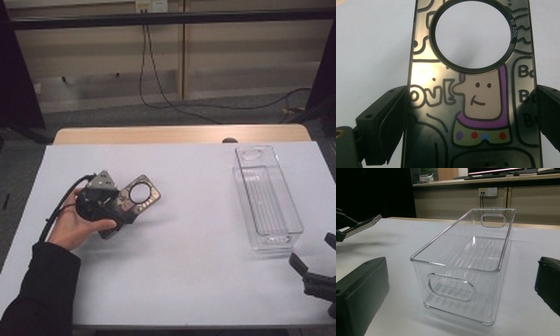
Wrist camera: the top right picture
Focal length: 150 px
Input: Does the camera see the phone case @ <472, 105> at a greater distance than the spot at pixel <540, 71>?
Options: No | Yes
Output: No
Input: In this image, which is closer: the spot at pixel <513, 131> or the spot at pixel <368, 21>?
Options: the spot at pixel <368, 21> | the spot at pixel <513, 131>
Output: the spot at pixel <513, 131>
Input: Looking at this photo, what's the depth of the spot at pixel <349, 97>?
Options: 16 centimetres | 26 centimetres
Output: 16 centimetres
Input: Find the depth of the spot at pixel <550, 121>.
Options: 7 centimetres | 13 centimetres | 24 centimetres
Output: 7 centimetres
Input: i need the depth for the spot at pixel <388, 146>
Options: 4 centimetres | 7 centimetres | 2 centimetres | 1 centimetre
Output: 7 centimetres
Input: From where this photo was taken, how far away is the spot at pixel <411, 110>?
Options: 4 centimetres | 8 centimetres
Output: 8 centimetres
